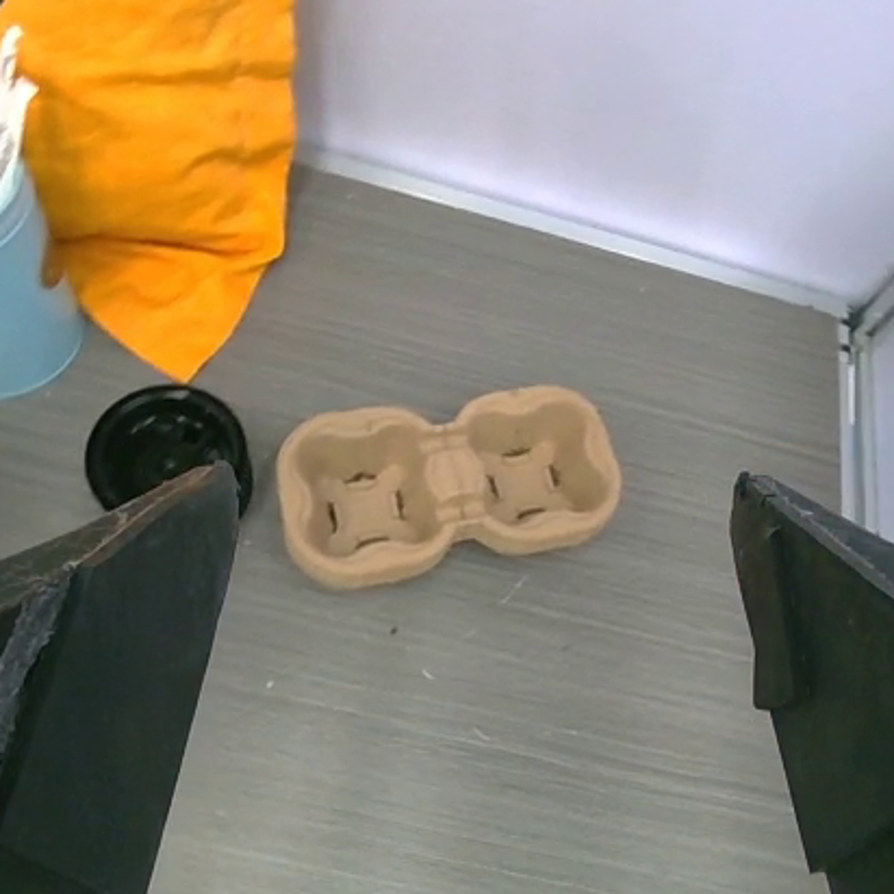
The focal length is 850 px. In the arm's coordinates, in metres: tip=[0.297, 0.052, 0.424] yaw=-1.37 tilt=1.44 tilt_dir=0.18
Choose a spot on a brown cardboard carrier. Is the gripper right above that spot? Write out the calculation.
Brown cardboard carrier: at (385, 487)
Spot straight below the gripper: (363, 795)
Offset right in the image: about -0.003 m
Offset up in the image: about 0.184 m
Image right, in the arm's axes = (cos(yaw), sin(yaw)) = (cos(-1.37), sin(-1.37)) = (0.199, -0.980)
Image up, in the arm's axes = (-sin(yaw), cos(yaw)) = (0.980, 0.199)
Move = offset right * image right + offset up * image up = -0.003 * (0.199, -0.980) + 0.184 * (0.980, 0.199) = (0.180, 0.040) m
New position = tip + move = (0.297, 0.052) + (0.180, 0.040) = (0.477, 0.092) m
Length of the move = sqrt(0.180^2 + 0.040^2) = 0.184 m
Lined up (within 0.02 m)? 0.184 >= 0.02, so no
